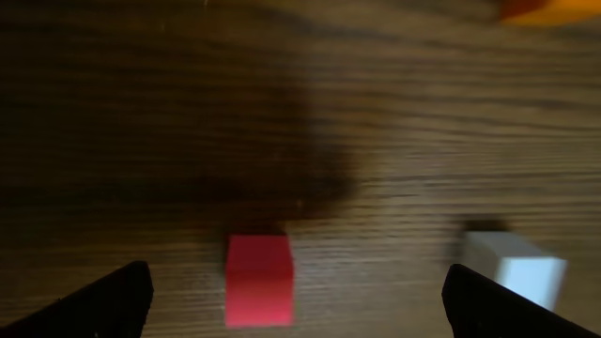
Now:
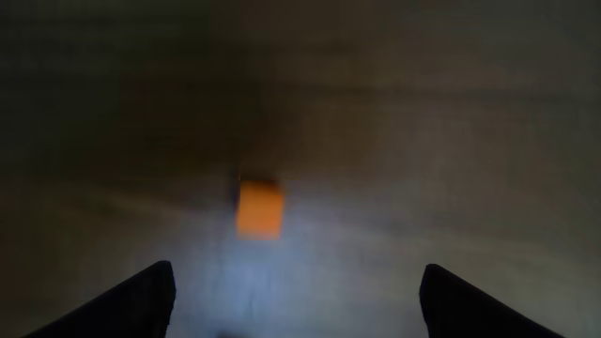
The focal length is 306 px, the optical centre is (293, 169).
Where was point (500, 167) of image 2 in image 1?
out of view
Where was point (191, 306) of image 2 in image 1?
[432, 172]
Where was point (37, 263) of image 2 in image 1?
[215, 134]
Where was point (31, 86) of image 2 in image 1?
out of view
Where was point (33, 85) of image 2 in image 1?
out of view
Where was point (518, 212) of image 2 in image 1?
out of view
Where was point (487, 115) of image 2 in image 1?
out of view
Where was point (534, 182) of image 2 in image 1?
out of view
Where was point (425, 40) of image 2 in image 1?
out of view
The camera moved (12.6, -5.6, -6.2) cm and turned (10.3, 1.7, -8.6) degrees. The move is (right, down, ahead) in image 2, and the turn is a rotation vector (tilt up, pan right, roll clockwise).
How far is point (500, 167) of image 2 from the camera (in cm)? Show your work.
In image 1: out of view, so can't triangulate
Depth ≈ 22.6 cm
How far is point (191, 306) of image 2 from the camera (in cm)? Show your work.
In image 1: (432, 172)
Lens distortion: small
With the camera's turn undone = (432, 172) rotated by (-10.3, -1.7, 8.6) degrees = (418, 248)
Parallax in x = 418 - 191 = 227 px
Pixels from centre = 418 - 293 = 125 px
Depth = (focal length · move right - pixels from centre · move ahead) / parallax = (306 · 12.6 - 125 · (-6.2)) / 227 = (3855.6 - (-775)) / 227 = 4630.6 / 227 = 20.4 cm
